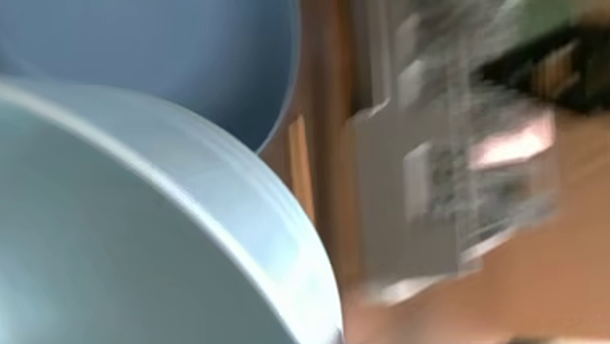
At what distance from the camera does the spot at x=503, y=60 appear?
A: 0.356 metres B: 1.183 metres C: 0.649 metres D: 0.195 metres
A
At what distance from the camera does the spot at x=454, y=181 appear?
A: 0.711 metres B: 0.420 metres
B
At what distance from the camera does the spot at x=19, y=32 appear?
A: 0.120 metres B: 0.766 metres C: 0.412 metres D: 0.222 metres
D
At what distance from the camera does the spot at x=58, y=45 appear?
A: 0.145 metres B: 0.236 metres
B
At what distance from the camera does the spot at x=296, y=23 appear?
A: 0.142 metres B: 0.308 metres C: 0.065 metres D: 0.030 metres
B
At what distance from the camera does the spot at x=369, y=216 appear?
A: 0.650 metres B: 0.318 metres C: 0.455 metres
C
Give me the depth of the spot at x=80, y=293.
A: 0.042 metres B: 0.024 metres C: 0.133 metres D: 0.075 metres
C
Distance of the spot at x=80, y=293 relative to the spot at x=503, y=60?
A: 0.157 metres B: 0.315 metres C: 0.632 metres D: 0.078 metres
B
